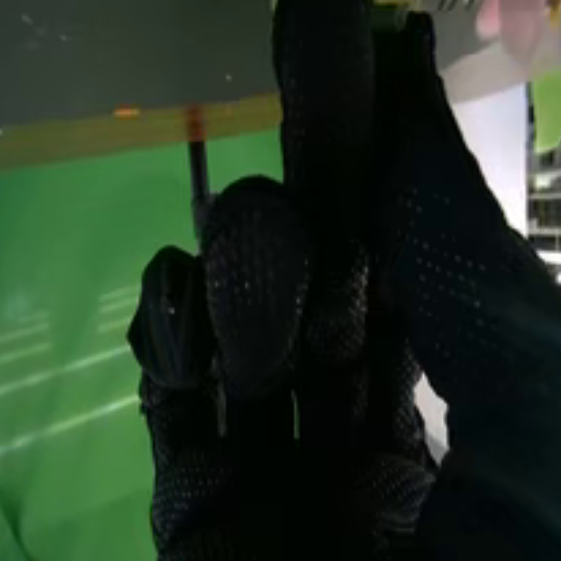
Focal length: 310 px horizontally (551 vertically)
the surface at x=28, y=265 camera range (millimetres) ... 1077
d(the surface at x=47, y=494, the surface at x=28, y=265) (millimetres) ... 475
depth at the surface at x=102, y=194 (millimetres) ... 1138
camera depth of the surface at x=47, y=494 (millimetres) ... 1142
the surface at x=61, y=418 distance to camera (millimetres) ... 1146
the surface at x=17, y=453 camera depth (millimetres) ... 1096
